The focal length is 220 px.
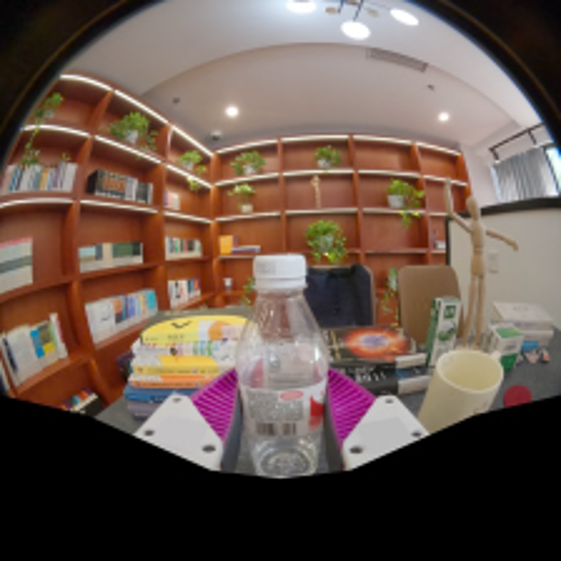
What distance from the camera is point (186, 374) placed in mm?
281

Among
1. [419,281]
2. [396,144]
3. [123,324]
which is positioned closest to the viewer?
[419,281]

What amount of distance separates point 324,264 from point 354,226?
534 millimetres

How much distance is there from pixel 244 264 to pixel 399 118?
2.490 meters

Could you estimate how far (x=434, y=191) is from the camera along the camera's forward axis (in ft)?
6.341

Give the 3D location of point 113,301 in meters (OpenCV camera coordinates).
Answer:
(-1.179, 0.155, 1.199)

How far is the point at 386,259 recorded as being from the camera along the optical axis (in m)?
2.167

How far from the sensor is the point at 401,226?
2096 millimetres

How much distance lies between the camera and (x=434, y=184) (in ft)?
6.288

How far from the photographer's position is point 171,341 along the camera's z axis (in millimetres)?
315

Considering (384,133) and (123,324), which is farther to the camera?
(384,133)

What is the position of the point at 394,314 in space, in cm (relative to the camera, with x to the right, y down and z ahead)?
(117.9, 35.9, 205.3)

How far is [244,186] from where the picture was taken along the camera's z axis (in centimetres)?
222.6

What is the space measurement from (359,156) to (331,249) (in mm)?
1166

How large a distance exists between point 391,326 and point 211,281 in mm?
2334

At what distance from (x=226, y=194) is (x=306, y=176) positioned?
3.214ft

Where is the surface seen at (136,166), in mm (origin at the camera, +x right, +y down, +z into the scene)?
(-1266, -990, 1397)

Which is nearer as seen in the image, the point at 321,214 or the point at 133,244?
the point at 133,244

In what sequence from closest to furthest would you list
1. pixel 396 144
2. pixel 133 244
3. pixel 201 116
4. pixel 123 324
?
pixel 123 324 → pixel 133 244 → pixel 201 116 → pixel 396 144

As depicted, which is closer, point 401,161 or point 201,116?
point 201,116

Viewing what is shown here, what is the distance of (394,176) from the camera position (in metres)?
1.999

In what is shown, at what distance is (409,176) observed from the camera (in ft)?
6.229

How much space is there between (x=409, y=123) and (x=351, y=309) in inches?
89.40
